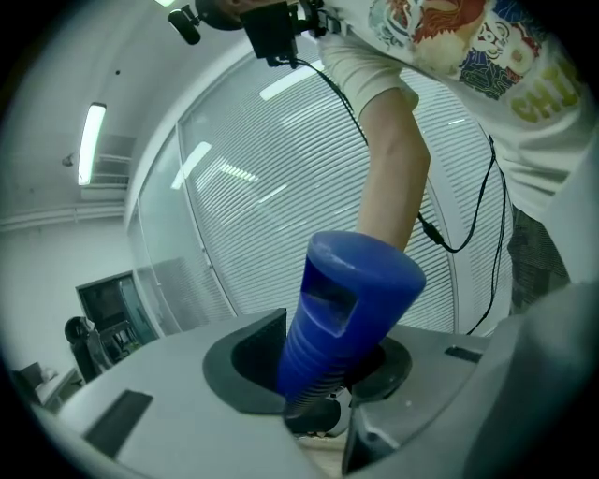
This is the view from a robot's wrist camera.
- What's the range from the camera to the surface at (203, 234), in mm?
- 822 mm.
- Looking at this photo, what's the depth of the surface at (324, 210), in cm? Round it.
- 60 cm.
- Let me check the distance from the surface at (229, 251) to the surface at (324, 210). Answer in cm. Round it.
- 59 cm.
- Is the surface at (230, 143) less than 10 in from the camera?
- No.
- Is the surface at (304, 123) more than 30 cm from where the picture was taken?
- Yes.
